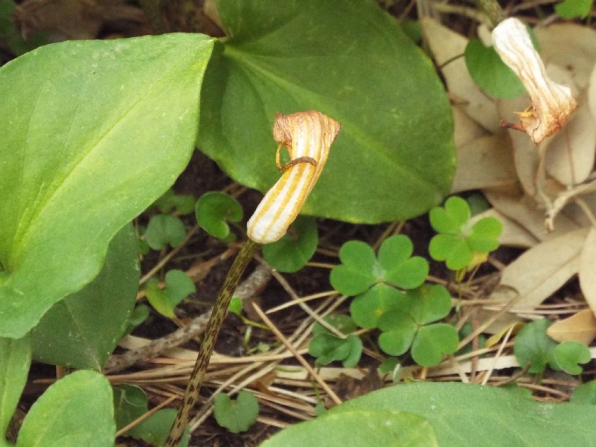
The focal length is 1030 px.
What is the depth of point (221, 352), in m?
0.36
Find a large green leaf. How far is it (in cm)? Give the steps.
Pixel: (92, 311)
Endpoints: (55, 364), (137, 237)
Size in the image = sqrt((137 - 55)^2 + (364 - 237)^2) = 151 px
Physical size: about 4.7 cm
Depth = focal length * physical size / size in the image = 1030 * 4.7 / 151 = 32.1 cm
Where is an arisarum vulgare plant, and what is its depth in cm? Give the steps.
Pixel: (534, 81)
Endpoints: (505, 20), (555, 131)
Size in the image = sqrt((555 - 505)^2 + (131 - 20)^2) = 122 px
Physical size: about 3.6 cm
Depth = focal length * physical size / size in the image = 1030 * 3.6 / 122 = 30.4 cm
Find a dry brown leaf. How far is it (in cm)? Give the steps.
Pixel: (458, 73)
Endpoints: (426, 17), (493, 132)
Size in the image = sqrt((493 - 426)^2 + (132 - 17)^2) = 133 px
Physical size: about 5.3 cm
Depth = focal length * physical size / size in the image = 1030 * 5.3 / 133 = 41.0 cm
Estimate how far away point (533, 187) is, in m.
0.38
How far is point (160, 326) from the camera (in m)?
0.37
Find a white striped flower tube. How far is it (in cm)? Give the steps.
Pixel: (295, 173)
Endpoints: (263, 242), (318, 113)
Size in the image = sqrt((318 - 263)^2 + (242 - 113)^2) = 140 px
Physical size: about 3.7 cm
Depth = focal length * physical size / size in the image = 1030 * 3.7 / 140 = 27.2 cm
